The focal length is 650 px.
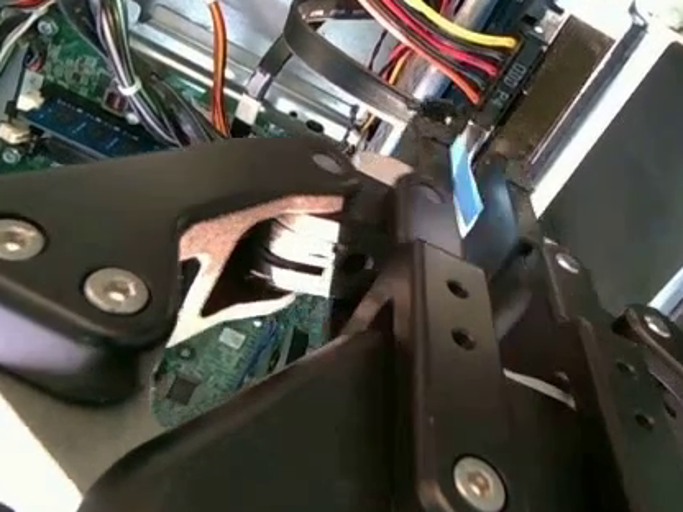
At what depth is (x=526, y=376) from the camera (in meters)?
0.104

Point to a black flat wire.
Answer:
[301,35]

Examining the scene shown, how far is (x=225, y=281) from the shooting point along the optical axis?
10.6 cm

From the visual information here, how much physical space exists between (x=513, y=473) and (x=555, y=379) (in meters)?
0.032

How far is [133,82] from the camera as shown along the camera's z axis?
0.777 feet

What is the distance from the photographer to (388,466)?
0.070 metres

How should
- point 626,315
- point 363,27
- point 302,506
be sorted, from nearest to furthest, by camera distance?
1. point 302,506
2. point 626,315
3. point 363,27

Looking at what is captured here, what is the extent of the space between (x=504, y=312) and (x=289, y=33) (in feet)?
0.289

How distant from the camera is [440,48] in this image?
14.6 cm

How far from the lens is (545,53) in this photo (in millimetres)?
146

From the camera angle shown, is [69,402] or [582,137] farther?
[582,137]

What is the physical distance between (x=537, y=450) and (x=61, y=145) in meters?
0.295

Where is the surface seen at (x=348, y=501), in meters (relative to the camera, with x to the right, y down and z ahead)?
(0.001, 0.024, 0.065)

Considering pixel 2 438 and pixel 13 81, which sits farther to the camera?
pixel 13 81

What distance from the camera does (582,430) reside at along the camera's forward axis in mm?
84

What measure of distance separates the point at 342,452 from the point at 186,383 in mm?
354

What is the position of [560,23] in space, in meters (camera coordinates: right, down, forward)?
(0.050, -0.053, 0.141)

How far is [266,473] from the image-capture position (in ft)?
0.210
